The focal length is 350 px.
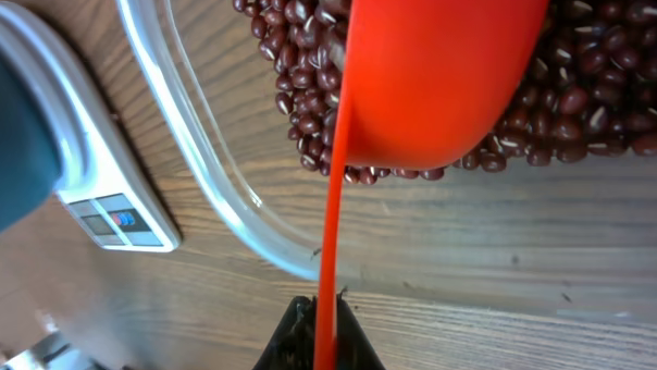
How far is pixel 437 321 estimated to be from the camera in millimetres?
188

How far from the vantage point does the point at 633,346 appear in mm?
138

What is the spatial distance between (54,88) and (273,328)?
0.775 feet

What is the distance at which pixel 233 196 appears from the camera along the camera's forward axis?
0.765 feet

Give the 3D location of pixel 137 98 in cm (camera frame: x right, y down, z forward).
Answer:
(-13.3, -6.0, 24.5)

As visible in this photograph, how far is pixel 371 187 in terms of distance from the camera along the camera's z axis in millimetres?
172

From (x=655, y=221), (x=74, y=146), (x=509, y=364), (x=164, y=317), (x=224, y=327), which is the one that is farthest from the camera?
(x=164, y=317)

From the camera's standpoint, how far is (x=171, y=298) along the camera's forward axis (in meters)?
0.381

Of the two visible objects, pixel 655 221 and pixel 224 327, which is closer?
pixel 655 221

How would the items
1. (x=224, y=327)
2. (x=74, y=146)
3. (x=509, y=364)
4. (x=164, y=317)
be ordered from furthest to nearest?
(x=164, y=317), (x=224, y=327), (x=74, y=146), (x=509, y=364)

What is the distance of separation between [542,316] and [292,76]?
146 millimetres

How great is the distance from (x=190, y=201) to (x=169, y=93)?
7.07 inches

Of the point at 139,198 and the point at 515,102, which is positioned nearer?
the point at 515,102

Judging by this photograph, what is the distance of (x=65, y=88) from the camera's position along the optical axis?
0.242 meters

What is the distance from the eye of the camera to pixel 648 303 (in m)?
0.128

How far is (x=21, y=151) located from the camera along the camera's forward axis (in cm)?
22.8

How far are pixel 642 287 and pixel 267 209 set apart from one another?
18.2 cm

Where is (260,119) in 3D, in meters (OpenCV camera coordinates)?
(-0.037, -0.036, 0.191)

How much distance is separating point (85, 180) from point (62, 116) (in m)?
0.065

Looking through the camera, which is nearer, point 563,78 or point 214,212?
point 563,78

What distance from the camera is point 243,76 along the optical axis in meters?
0.185

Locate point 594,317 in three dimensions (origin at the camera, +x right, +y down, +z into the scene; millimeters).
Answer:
(108, 53, 141)

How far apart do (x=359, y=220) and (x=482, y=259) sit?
6.2 centimetres
